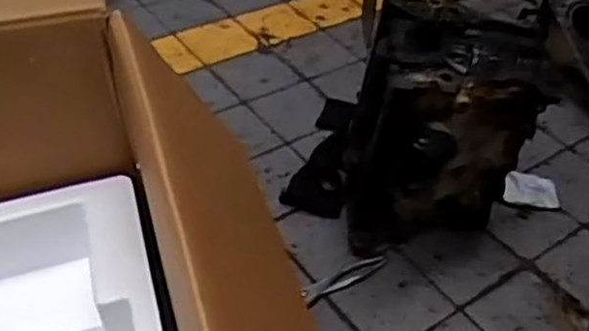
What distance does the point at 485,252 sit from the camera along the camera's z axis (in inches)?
45.64

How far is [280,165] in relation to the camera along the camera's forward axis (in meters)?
1.30

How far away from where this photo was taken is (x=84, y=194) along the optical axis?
91.8 cm

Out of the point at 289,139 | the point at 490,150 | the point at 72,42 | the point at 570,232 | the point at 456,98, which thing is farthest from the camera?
the point at 289,139

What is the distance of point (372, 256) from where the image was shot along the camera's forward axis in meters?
1.13

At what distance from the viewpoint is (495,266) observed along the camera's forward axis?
1.13 m

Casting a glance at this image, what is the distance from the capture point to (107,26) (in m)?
0.79

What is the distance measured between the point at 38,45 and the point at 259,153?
591 mm

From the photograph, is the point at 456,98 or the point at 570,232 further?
the point at 570,232

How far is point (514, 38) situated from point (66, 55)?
0.61 meters

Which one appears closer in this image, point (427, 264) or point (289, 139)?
point (427, 264)

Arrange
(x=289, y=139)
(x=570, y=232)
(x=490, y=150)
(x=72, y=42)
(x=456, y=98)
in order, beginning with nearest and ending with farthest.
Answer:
(x=72, y=42), (x=456, y=98), (x=490, y=150), (x=570, y=232), (x=289, y=139)

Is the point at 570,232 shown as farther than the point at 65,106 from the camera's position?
Yes

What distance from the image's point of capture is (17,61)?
0.81 m

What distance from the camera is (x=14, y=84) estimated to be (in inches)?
32.79

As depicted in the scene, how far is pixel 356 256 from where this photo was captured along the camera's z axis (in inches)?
44.49

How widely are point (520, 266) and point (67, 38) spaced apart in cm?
76.7

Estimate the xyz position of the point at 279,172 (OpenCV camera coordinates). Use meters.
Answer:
(-0.028, 0.013, 1.295)

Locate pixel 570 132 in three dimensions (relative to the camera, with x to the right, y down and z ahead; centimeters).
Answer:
(55.4, -6.7, 138.7)

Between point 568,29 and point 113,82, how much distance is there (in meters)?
1.00

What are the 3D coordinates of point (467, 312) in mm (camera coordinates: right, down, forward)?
(263, 222, 1067)

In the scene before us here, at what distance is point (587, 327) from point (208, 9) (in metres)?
1.13

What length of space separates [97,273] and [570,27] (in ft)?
3.58
